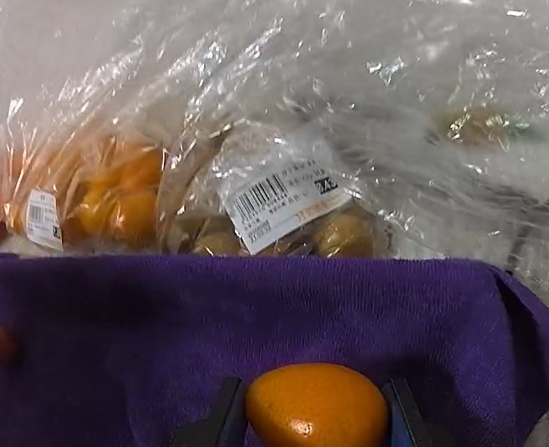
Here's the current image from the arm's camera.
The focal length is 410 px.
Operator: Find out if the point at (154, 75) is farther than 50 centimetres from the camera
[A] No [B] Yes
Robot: [A]
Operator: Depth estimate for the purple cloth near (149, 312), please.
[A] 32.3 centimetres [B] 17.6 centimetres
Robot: [B]
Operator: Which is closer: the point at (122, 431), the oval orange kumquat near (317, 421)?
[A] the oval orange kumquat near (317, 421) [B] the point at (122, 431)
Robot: [A]
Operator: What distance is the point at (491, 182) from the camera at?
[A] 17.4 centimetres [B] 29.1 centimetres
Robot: [A]
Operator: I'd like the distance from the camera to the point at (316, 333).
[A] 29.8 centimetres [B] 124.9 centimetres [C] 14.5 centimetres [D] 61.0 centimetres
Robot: [C]
